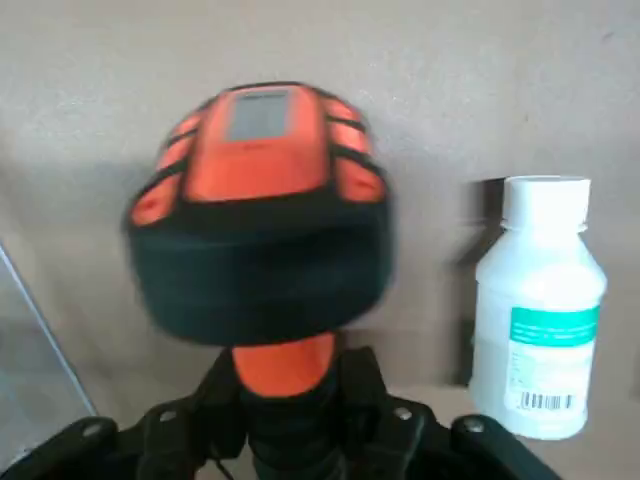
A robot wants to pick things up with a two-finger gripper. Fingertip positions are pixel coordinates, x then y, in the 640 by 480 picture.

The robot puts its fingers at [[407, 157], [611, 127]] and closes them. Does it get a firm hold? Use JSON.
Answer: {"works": false, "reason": "slips"}

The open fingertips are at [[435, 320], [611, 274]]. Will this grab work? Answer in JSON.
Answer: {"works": true}

